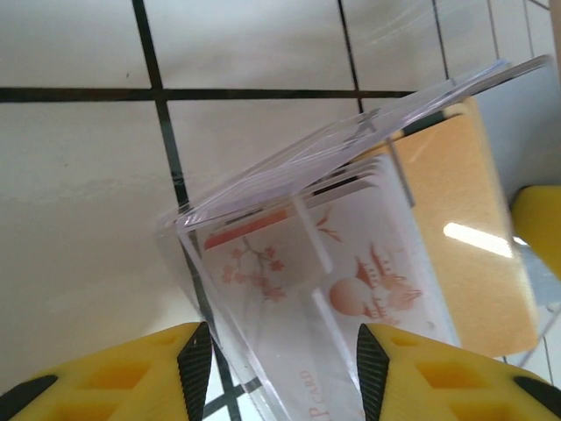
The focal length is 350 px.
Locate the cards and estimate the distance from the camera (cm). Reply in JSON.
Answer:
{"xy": [368, 272], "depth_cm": 9.5}

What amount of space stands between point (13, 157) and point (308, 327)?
89mm

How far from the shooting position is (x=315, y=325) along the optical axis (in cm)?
10.0

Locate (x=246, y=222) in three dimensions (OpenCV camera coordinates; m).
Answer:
(-0.009, 0.003, 0.097)

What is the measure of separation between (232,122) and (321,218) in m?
0.053

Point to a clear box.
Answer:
[263,189]

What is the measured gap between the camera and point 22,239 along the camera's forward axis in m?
0.083

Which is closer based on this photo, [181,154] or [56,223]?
[56,223]

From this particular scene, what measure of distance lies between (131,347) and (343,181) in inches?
2.50

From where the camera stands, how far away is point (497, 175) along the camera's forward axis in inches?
4.17

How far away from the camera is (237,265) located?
0.331 ft

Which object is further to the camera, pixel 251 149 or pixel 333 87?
pixel 333 87

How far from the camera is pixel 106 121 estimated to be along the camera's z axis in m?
0.097

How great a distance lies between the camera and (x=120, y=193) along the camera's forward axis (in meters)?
0.098

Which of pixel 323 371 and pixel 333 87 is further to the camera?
pixel 333 87

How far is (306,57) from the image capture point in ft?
0.487

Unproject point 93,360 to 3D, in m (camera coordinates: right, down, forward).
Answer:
(-0.038, 0.030, 0.070)

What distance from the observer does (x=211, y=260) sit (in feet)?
0.337

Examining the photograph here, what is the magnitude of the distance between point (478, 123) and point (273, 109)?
7.1 cm
